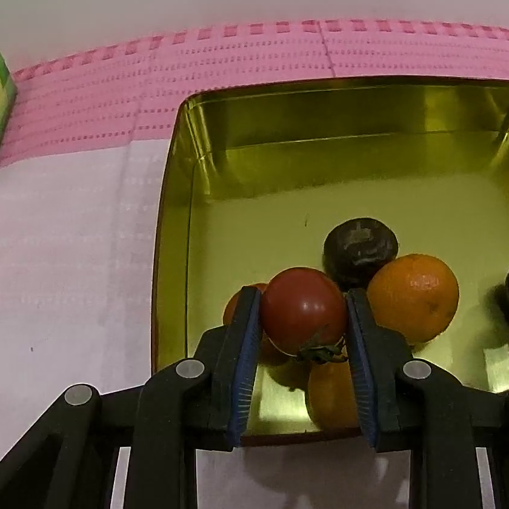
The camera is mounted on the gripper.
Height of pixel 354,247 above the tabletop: 22 mm
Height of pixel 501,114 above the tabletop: 19 mm
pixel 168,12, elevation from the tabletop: 27 mm
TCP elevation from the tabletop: 45 mm
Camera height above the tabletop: 171 mm
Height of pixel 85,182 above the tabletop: 0 mm
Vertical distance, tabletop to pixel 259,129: 16 mm
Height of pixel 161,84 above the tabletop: 0 mm
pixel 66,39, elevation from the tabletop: 24 mm
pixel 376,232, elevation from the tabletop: 23 mm
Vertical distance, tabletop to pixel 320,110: 24 mm
